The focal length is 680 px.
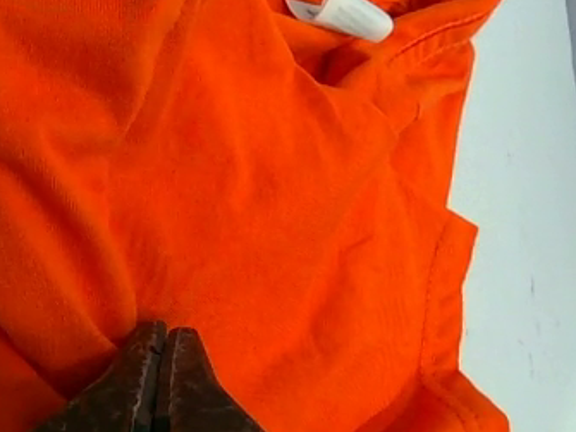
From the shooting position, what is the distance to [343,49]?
212mm

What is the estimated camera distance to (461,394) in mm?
253

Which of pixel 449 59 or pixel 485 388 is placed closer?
pixel 449 59

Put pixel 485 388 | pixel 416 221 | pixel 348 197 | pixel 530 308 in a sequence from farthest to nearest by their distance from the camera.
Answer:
1. pixel 530 308
2. pixel 485 388
3. pixel 416 221
4. pixel 348 197

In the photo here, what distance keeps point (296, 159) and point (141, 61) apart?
0.064m

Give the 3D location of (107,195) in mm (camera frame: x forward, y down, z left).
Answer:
(131, -4, 36)

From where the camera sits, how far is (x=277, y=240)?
17.3cm

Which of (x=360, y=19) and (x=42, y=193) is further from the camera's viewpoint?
(x=360, y=19)

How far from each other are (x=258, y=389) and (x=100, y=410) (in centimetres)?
8.3

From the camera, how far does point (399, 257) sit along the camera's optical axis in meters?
0.232

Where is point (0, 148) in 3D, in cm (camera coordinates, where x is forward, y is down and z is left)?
(10.5, -1.1, 4.7)

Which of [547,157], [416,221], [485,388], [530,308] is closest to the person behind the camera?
[416,221]

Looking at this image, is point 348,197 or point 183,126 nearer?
point 183,126

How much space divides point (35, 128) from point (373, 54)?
135 mm

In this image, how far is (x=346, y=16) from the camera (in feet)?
0.680

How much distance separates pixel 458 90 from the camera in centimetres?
27.9

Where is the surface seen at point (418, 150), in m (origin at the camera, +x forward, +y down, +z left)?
(0.260, -0.024, -0.047)

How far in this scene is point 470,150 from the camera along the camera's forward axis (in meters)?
0.317

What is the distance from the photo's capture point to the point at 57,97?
0.115m

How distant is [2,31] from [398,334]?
16.1 centimetres

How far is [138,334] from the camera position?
0.130 meters

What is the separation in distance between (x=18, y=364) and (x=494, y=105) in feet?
0.945
